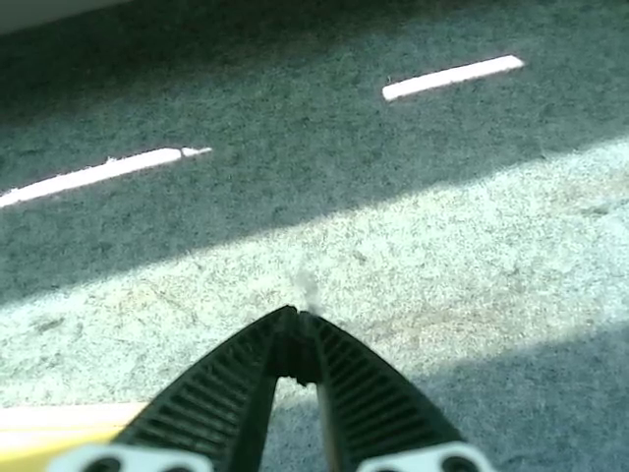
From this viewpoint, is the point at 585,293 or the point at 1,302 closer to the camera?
the point at 585,293

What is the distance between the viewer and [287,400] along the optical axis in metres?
0.199

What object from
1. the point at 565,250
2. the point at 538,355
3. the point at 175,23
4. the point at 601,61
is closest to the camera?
the point at 538,355

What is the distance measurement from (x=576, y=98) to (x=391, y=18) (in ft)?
0.431

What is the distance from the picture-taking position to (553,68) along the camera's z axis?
0.893ft

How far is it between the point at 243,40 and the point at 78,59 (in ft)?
0.404

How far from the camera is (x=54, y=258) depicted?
246 mm

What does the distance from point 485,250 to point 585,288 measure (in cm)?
4.7

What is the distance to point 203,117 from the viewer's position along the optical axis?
283 millimetres

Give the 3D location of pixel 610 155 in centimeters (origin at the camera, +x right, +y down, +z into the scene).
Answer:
(15.4, -4.3, 24.0)

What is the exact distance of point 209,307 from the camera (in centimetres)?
22.3

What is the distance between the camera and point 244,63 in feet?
0.989

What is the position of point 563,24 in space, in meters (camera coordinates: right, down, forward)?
(0.154, -0.138, 0.288)

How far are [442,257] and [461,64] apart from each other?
13.5 centimetres

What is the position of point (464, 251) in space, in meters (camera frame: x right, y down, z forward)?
(0.070, 0.007, 0.223)

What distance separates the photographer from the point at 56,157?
0.281 metres

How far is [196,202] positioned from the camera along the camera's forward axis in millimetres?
253

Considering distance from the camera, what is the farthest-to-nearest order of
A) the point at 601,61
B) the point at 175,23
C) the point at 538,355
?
the point at 175,23
the point at 601,61
the point at 538,355

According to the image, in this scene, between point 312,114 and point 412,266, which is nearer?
point 412,266

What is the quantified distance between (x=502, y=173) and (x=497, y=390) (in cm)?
11.4

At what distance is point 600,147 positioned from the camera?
0.243 metres

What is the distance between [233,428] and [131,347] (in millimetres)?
156

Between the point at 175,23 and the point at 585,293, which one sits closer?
the point at 585,293
